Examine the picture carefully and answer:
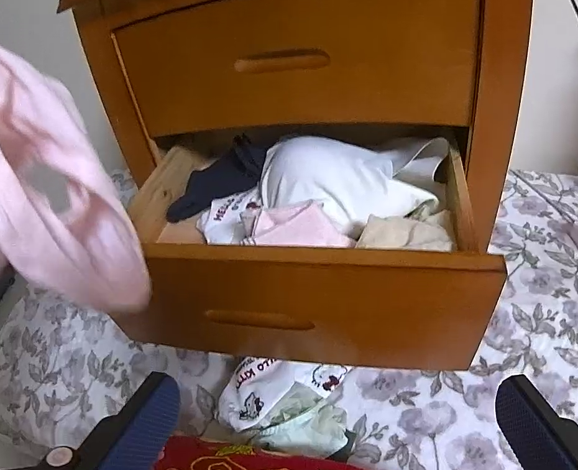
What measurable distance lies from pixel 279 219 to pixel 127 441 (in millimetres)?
263

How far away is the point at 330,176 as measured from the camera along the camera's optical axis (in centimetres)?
37.9

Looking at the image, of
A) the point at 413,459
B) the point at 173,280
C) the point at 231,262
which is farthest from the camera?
the point at 413,459

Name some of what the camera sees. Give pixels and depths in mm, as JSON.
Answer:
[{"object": "floral bedding", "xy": [545, 322], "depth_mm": 447}, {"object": "white garment", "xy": [334, 179], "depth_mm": 377}, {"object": "wooden nightstand", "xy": [302, 30], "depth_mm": 327}]

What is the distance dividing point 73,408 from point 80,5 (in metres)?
0.55

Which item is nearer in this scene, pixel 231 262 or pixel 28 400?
pixel 231 262

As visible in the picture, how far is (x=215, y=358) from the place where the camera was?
1.694ft

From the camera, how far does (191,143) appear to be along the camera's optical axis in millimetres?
523

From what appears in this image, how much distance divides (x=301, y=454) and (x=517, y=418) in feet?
1.05

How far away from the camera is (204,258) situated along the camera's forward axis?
0.914 ft

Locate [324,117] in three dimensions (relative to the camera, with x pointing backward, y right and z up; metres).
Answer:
(-0.390, 0.036, 0.124)

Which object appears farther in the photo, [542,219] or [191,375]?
[542,219]

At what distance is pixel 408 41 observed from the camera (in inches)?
12.22

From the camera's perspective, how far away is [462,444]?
1.192 ft

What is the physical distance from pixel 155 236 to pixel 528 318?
0.52 m

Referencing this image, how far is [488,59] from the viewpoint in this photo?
292 millimetres

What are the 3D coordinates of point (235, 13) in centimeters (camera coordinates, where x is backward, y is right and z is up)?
(-32.6, -5.7, 21.6)

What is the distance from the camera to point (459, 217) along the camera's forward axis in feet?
1.08
